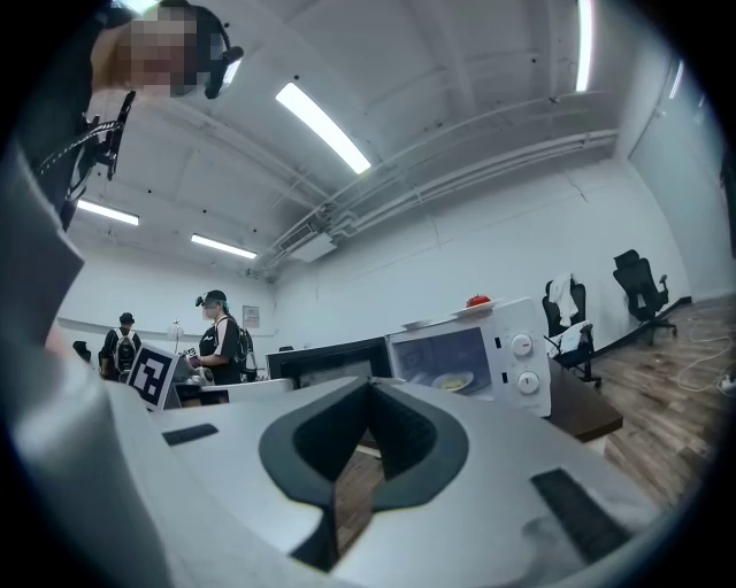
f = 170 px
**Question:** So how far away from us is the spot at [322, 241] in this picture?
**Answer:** 309 centimeters.

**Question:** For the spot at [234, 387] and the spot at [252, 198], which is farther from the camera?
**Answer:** The spot at [252, 198].

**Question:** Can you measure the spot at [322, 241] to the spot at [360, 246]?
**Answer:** 72 centimeters.

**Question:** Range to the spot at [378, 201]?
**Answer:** 277 centimeters.

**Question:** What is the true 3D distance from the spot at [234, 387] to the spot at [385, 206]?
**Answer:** 268 centimeters.

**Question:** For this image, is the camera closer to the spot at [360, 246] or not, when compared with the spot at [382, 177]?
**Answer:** No.

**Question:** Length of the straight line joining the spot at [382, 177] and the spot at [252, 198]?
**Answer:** 224 centimeters.

